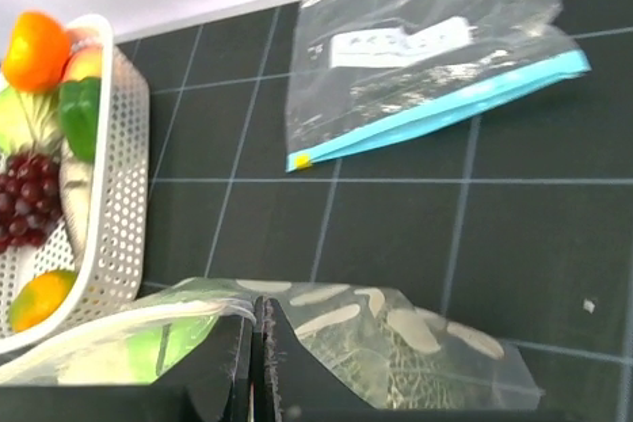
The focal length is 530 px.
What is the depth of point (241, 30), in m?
0.555
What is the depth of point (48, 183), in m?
0.577
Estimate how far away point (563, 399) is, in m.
0.303
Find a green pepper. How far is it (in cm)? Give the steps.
Location: (79, 95)
Edge pixels: (74, 152), (80, 81)
Span in the image = sqrt((80 - 74)^2 + (152 - 81)^2) = 71 px
Real span: about 7.2 cm
Depth = focal length * real span / span in the image = 530 * 7.2 / 71 = 53.7 cm
